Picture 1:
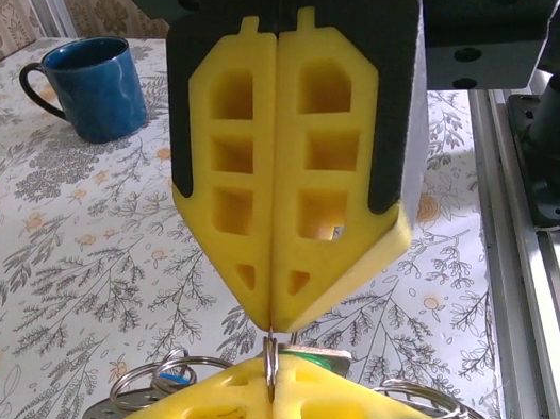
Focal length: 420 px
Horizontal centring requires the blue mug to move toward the right.
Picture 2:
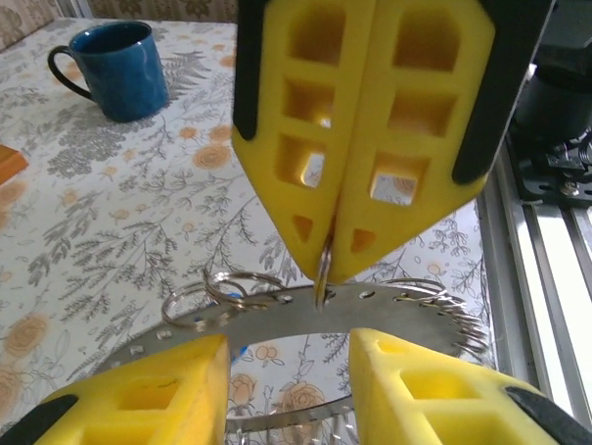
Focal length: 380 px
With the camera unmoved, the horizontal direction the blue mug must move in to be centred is right.
